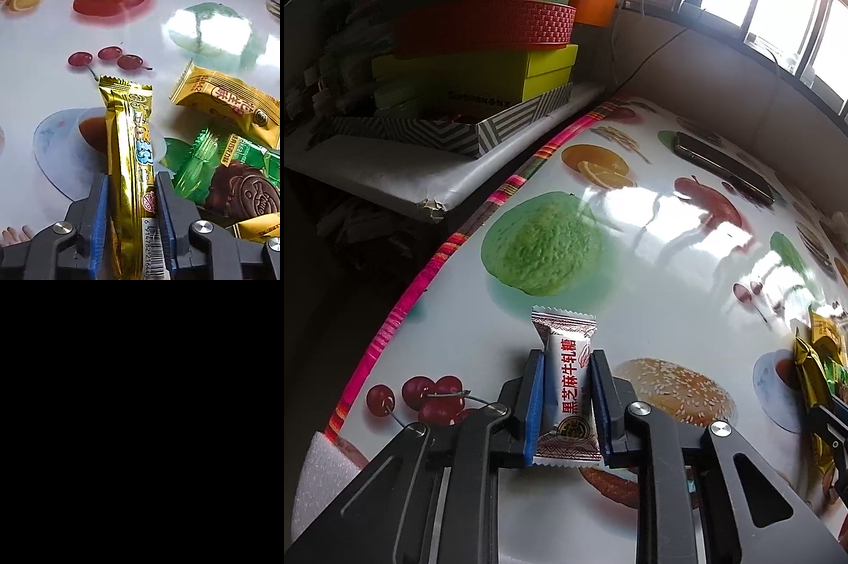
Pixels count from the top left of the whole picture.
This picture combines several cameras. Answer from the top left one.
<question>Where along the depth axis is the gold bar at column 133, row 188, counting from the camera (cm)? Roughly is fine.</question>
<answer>It's about 11 centimetres away.</answer>
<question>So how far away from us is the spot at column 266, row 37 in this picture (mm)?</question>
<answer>I'd say 197 millimetres.</answer>
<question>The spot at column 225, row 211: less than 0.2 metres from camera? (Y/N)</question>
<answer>Y</answer>
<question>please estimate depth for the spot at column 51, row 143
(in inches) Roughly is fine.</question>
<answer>Roughly 6 inches.</answer>
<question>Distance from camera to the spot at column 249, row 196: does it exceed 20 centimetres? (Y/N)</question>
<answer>N</answer>
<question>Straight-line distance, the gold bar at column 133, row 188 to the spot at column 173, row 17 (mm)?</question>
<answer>approx 177 millimetres</answer>
